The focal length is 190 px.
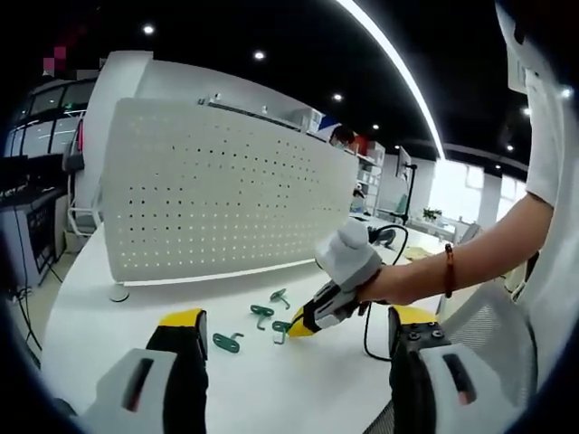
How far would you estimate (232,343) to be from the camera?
0.735 ft

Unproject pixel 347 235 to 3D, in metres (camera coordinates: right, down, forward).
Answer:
(0.060, 0.016, 0.209)

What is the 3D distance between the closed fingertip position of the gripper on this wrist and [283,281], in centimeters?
35.6

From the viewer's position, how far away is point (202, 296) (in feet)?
1.101

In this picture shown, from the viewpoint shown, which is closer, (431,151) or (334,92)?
(334,92)

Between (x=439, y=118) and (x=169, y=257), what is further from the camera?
(x=439, y=118)

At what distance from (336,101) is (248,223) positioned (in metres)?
4.077

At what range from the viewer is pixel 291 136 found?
1.441ft

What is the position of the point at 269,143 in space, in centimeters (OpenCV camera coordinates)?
(-5.8, -17.8, 40.7)

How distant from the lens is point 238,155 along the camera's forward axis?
14.59 inches

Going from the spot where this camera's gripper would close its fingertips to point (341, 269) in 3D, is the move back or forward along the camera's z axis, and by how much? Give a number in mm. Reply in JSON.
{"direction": "forward", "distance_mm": 95}

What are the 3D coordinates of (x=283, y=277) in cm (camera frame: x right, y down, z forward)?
(-2.9, 14.6, 48.8)

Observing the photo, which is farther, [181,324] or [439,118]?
[439,118]

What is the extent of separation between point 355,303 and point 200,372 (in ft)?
0.684

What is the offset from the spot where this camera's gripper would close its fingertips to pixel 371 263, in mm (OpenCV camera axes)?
(95, 1, 91)

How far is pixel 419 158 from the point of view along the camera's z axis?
15.653 feet

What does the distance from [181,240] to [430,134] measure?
5.467m

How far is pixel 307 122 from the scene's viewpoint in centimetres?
267.1

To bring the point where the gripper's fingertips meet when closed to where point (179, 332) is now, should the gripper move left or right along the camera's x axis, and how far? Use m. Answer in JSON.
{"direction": "left", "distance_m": 0.051}

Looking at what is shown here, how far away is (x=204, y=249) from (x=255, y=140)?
0.261 meters

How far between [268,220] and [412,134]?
17.344ft

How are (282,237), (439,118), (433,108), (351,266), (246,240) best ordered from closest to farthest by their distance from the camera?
(351,266) < (246,240) < (282,237) < (433,108) < (439,118)

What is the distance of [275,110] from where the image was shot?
9.657 ft

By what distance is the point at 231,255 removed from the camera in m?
0.427

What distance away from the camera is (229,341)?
22.5 centimetres

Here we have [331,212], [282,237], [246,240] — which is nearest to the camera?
[246,240]

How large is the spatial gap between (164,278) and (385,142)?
235.31 inches
